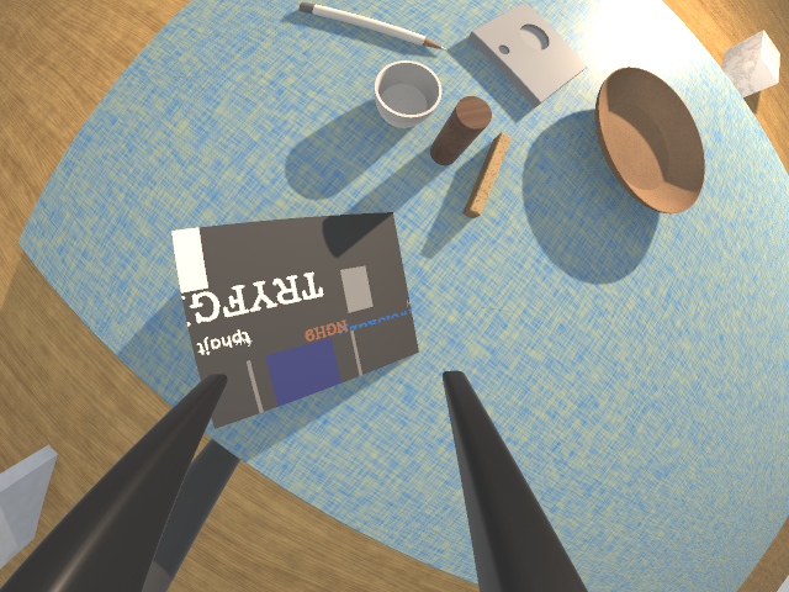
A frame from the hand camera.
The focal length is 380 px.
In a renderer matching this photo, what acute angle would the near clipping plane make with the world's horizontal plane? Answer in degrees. About 7°
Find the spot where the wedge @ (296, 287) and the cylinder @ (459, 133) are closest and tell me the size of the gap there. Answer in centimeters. About 5.0 cm
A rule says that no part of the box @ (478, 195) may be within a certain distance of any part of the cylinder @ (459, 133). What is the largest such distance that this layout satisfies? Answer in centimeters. About 2.0 cm
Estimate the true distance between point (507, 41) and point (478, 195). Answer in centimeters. About 14.5 cm
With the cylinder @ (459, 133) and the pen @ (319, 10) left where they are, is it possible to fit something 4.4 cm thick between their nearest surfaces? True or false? True
